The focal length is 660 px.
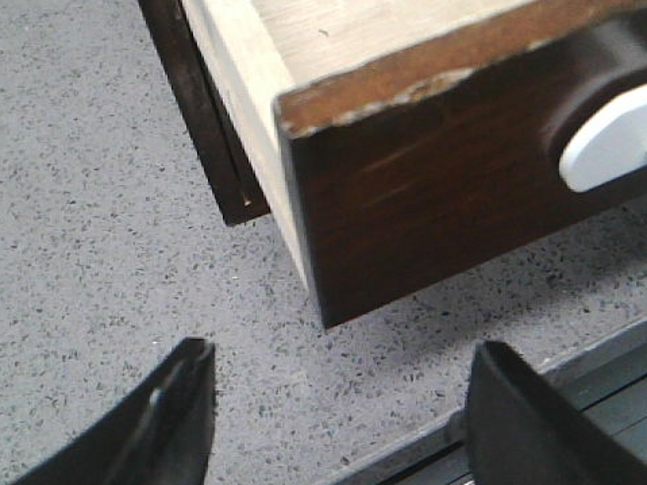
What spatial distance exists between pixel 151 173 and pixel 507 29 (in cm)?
26.5

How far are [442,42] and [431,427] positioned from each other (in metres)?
0.19

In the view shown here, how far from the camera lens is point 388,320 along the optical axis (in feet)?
0.95

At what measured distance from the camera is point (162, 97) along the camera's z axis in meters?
0.37

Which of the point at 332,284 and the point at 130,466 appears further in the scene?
the point at 332,284

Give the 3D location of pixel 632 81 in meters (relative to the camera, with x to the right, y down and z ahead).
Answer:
(0.059, -0.031, 0.125)

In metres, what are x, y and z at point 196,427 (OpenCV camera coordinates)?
(-0.019, 0.028, 0.104)

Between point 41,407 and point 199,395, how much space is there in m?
0.21

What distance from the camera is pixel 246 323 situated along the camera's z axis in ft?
0.97

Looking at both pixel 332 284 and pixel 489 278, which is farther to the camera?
pixel 489 278

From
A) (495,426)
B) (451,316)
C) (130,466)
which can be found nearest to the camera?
(130,466)

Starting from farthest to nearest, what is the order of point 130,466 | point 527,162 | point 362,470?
point 362,470, point 527,162, point 130,466

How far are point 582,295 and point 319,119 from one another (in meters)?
0.22

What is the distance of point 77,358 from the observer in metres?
0.29

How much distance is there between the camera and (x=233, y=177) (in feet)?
0.96

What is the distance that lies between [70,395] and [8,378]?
0.03m

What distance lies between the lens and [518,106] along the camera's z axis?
0.12 metres

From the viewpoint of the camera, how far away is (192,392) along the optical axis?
100 mm

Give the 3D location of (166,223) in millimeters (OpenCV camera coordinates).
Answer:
(-76, -9, 325)

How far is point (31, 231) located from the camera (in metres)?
0.33

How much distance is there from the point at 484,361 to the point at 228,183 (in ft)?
0.68

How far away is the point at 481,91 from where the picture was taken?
0.11 metres

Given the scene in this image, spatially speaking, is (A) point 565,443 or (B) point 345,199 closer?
(A) point 565,443
